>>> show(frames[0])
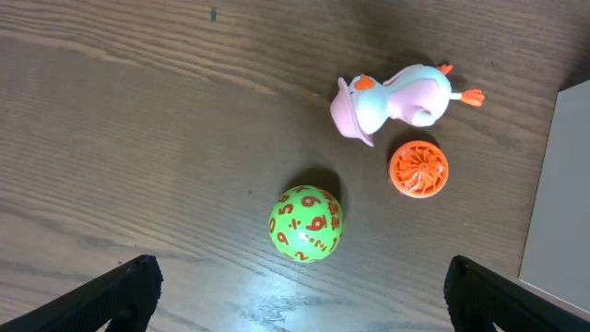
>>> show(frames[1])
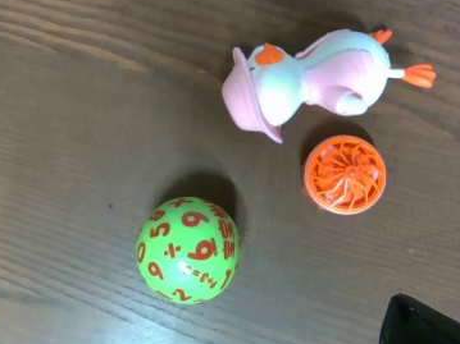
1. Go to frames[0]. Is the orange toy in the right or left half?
right
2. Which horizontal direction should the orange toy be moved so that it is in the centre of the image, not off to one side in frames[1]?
left
